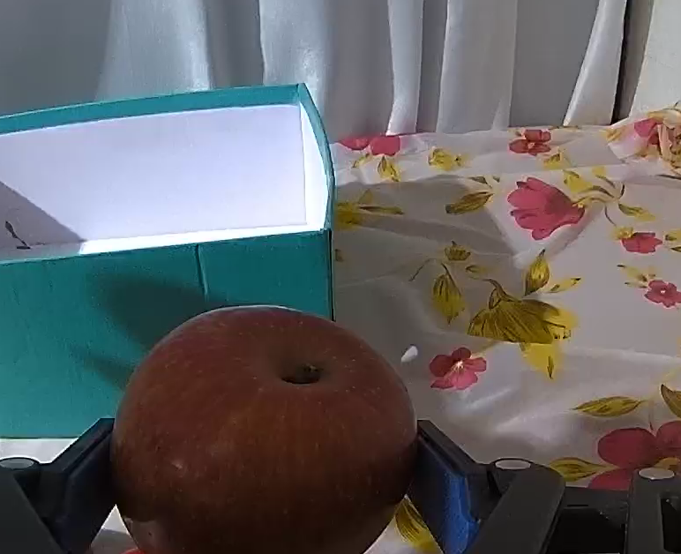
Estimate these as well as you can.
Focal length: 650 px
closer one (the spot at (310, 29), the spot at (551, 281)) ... The spot at (551, 281).
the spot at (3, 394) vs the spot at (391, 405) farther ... The spot at (3, 394).
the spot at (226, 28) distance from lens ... 51.1 cm.
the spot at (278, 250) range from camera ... 25.7 cm.
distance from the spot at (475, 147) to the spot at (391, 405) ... 49.3 cm.
